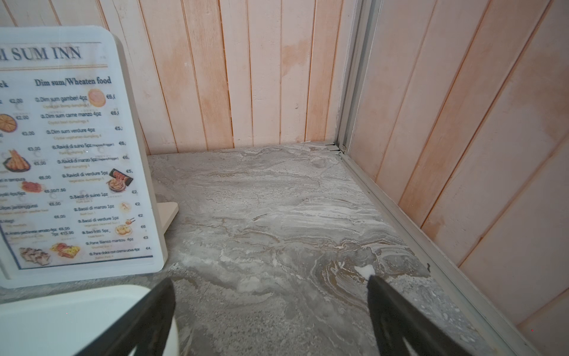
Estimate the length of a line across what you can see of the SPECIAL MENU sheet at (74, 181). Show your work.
Actual span: about 20.2 cm
Edges: (68, 42), (79, 264)
Apparent span = sqrt((79 - 68)^2 + (264 - 42)^2) = 222 px
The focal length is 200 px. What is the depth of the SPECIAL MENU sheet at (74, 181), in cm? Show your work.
Distance from the camera = focal length * actual span / apparent span = 200 * 20.2 / 222 = 18.2 cm
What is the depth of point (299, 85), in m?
0.441
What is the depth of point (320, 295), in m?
0.198
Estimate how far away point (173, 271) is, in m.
0.221
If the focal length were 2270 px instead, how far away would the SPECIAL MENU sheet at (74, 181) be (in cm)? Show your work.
Distance from the camera = focal length * actual span / apparent span = 2270 * 20.2 / 222 = 206.5 cm
